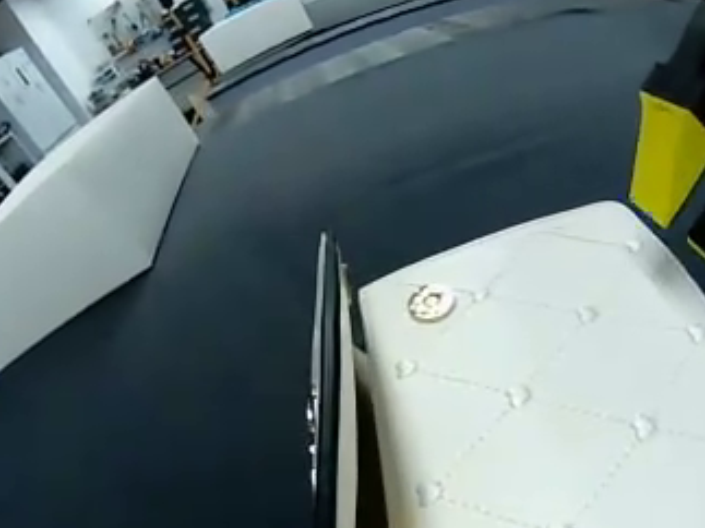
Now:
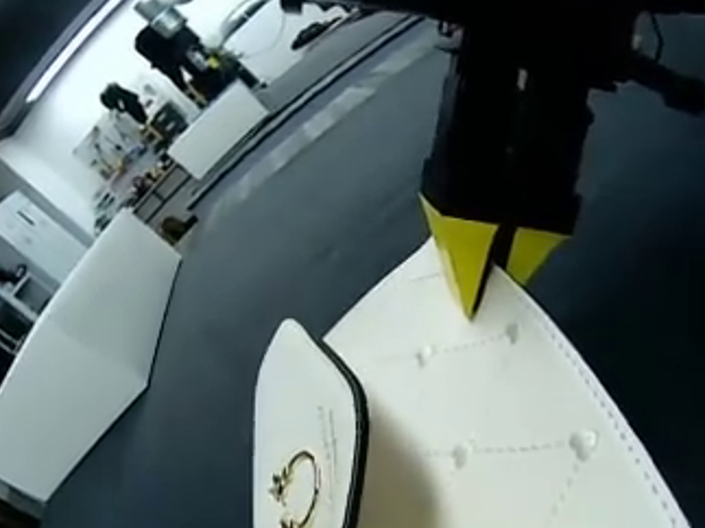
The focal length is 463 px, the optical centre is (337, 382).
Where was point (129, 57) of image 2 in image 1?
out of view
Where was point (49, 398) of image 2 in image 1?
[35, 257]
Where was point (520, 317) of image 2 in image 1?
[703, 323]
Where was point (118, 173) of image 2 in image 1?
[127, 52]
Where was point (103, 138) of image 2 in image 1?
[122, 14]
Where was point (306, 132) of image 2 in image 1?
[365, 55]
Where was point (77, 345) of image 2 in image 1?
[86, 205]
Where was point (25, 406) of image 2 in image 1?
[4, 262]
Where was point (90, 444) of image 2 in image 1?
[66, 317]
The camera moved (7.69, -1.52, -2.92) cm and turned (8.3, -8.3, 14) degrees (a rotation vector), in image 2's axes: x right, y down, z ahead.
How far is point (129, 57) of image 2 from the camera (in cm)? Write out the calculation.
Same point in image 1: out of view, so can't triangulate
Estimated depth ≈ 380.8 cm
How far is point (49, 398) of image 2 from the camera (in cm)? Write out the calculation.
Same point in image 1: (35, 257)
Lens distortion: too large to triangulate
Estimated depth ≈ 48.7 cm
